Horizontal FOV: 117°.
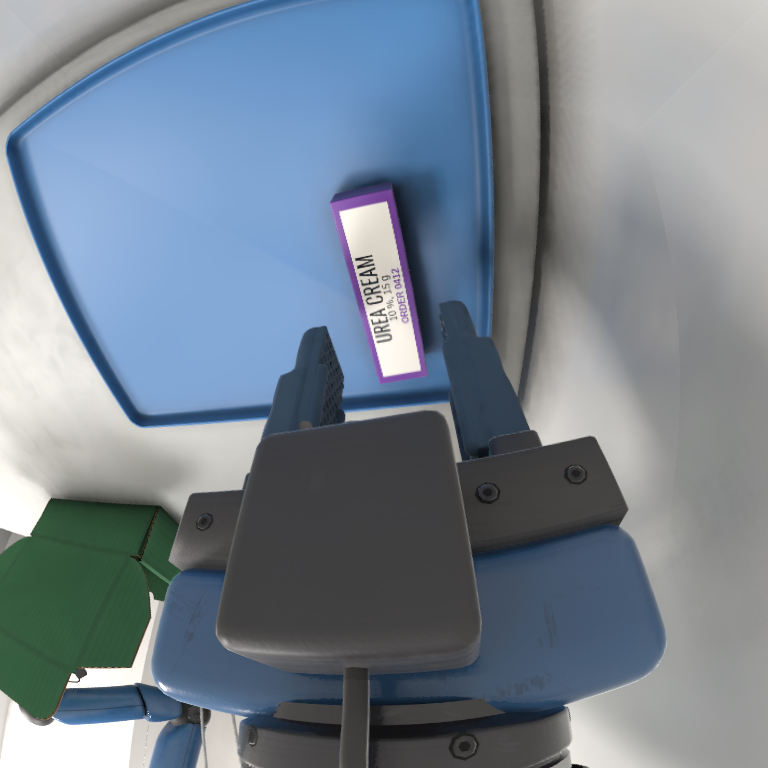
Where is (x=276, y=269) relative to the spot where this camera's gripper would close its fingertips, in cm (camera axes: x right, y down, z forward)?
(-5.9, -4.4, 3.3)

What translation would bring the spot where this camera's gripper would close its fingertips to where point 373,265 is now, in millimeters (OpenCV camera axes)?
(-7, -37, 12)

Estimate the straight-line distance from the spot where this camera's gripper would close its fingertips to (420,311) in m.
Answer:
0.059

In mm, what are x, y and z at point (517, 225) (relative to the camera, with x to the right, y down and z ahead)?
(71, -84, 179)

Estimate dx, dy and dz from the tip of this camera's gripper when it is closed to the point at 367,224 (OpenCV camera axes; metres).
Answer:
(-0.009, -0.053, -0.001)

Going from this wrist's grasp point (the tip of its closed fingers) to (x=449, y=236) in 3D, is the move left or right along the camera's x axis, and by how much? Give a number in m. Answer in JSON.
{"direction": "right", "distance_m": 0.032}

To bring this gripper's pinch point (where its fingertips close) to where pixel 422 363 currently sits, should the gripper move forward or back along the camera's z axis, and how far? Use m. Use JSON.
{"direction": "forward", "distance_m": 0.048}

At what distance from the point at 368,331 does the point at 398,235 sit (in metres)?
0.053

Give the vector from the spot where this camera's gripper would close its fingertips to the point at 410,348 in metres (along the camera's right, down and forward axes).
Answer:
(0.012, -0.001, 0.042)

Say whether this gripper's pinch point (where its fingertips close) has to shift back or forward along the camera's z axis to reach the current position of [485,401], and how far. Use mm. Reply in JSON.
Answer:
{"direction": "back", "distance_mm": 59}

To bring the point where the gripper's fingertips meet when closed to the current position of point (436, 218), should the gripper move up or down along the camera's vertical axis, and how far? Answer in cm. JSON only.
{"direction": "up", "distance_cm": 6.5}

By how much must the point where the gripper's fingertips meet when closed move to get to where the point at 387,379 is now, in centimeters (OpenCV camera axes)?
(0.0, 1.5, 5.5)

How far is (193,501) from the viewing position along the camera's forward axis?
7.9cm

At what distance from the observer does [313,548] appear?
1.65 inches

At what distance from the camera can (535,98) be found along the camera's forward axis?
0.134 m

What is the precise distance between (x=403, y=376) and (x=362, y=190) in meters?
0.103

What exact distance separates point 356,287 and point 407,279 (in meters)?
0.025

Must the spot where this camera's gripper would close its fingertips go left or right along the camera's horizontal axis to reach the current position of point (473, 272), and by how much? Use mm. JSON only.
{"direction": "right", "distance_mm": 46}

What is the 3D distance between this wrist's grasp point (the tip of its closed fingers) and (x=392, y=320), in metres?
0.034

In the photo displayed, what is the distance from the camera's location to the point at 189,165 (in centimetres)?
15.0
